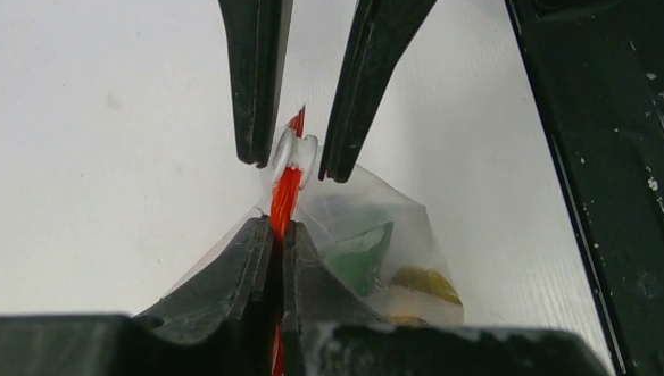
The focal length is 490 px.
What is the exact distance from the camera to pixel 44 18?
49.2 cm

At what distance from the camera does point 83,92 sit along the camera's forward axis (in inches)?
17.86

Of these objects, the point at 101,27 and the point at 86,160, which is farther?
the point at 101,27

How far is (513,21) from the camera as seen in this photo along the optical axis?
0.384m

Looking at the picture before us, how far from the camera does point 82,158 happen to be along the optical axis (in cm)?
43.3

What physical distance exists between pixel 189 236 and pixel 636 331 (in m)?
0.313

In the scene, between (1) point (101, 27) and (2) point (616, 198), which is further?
(1) point (101, 27)

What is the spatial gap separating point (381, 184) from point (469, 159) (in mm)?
65

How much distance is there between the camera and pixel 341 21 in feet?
1.361

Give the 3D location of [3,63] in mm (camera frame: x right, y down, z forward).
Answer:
(-344, -131, 487)

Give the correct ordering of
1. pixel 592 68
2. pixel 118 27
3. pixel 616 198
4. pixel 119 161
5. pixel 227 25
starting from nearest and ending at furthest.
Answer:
pixel 227 25, pixel 616 198, pixel 592 68, pixel 119 161, pixel 118 27

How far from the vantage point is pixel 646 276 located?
320 mm

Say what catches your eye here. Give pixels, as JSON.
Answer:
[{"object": "small white round slider", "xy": [297, 155]}]

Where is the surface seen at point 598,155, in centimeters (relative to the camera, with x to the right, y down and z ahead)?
(17.9, -2.2, 34.4)

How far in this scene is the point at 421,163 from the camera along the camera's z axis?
369 mm

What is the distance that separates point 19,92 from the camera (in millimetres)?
471

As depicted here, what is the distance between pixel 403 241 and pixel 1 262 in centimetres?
35.4

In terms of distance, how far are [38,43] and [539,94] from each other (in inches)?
18.76
